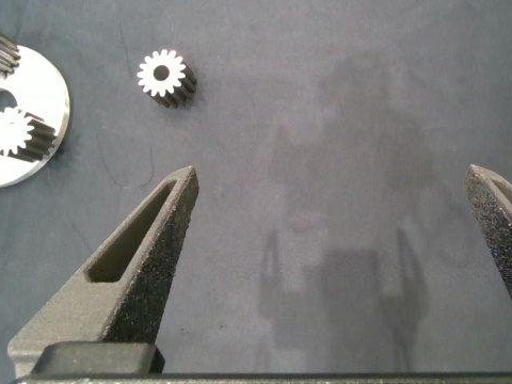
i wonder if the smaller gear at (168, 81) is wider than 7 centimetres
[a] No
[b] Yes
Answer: [a]
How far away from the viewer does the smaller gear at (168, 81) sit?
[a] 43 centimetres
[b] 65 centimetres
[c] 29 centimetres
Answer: [c]
